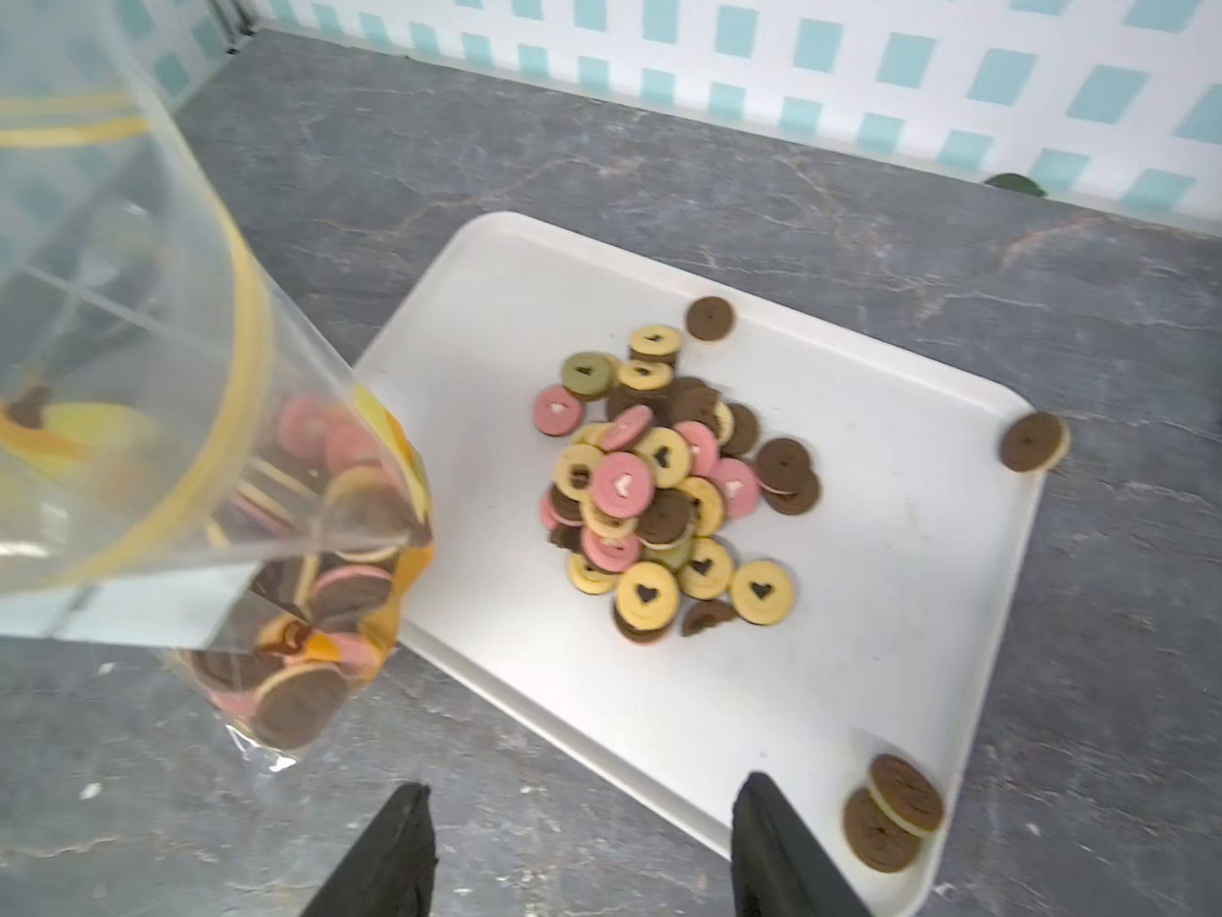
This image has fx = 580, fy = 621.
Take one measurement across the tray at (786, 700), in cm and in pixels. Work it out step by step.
Actual span ~ 27.7 cm
Opposite edges: (593, 769), (761, 299)
Apparent span = sqrt((761 - 593)**2 + (769 - 299)**2) = 499 px
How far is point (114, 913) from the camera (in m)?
0.276
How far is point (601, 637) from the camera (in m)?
0.302
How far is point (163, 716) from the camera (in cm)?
31.2
